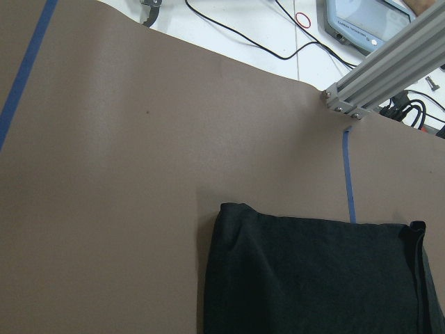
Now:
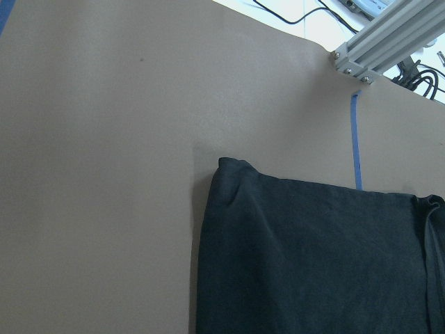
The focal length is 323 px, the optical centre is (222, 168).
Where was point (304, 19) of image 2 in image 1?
[296, 54]
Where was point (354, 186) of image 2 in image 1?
[348, 219]
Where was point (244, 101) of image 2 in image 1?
[242, 144]
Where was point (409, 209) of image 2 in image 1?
[400, 239]
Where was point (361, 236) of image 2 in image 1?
[356, 268]
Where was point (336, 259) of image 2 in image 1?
[332, 293]
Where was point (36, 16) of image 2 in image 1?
[51, 78]
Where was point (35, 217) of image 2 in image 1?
[54, 268]
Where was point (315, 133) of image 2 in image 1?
[309, 170]
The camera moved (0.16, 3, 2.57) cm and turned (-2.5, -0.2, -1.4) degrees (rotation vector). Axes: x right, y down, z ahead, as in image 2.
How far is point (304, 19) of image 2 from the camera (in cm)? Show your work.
Match in image 1: (296, 54)
Lens distortion: small
With the camera's turn undone = (296, 54) rotated by (2.5, 0.2, 1.4) degrees = (301, 40)
Shift in y = 40 − 19 = 21 px
Pixels from centre = 40 − 168 = -128 px
Depth = (focal length × move down − pixels from centre × move ahead) / shift = (323 × 3 − (-128) × 2.57) / 21 = (969 − (-328.96)) / 21 = 1297.96 / 21 = 61.8 cm
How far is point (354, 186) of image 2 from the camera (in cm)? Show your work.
Match in image 1: (348, 219)
Lens distortion: small
With the camera's turn undone = (348, 219) rotated by (2.5, 0.2, 1.4) degrees = (347, 208)
Shift in y = 208 − 186 = 22 px
Pixels from centre = 208 − 168 = 40 px
Depth = (focal length × move down − pixels from centre × move ahead) / shift = (323 × 3 − 40 × 2.57) / 22 = (969 − 102.8) / 22 = 866.2 / 22 = 39.4 cm
